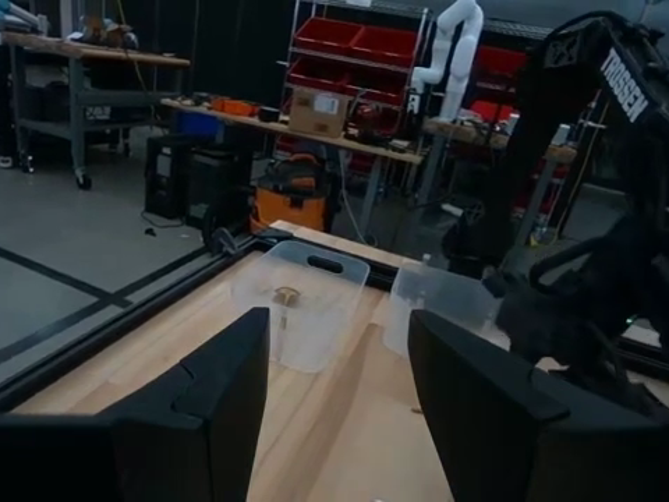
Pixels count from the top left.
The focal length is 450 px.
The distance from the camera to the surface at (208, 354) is 7.6 cm.
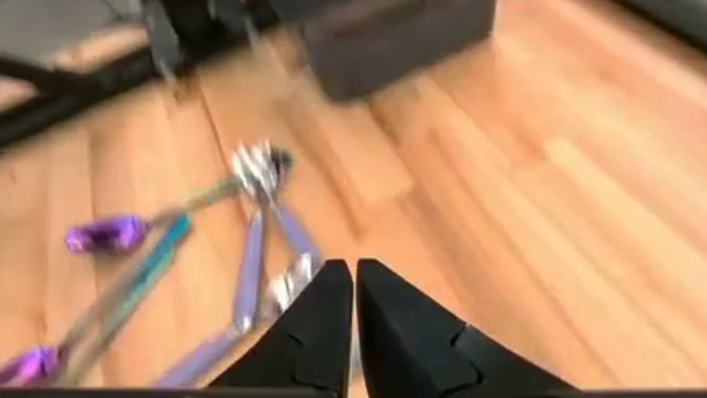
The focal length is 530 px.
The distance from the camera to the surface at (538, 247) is 36.7 cm.
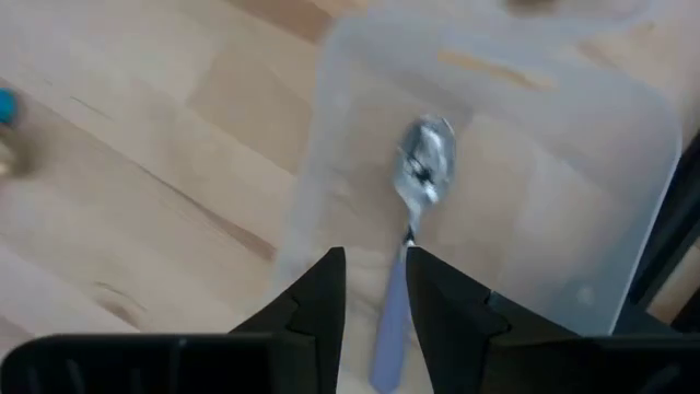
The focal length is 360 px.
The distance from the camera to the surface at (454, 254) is 21.6 cm.
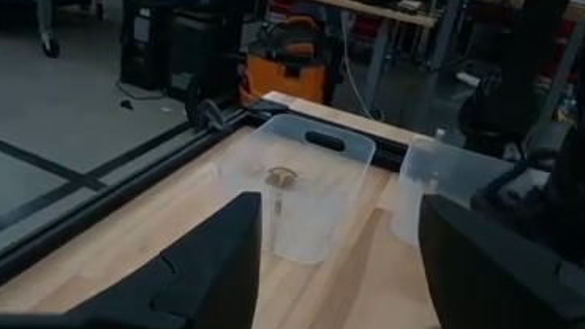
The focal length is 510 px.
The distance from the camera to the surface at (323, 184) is 69.3 cm.
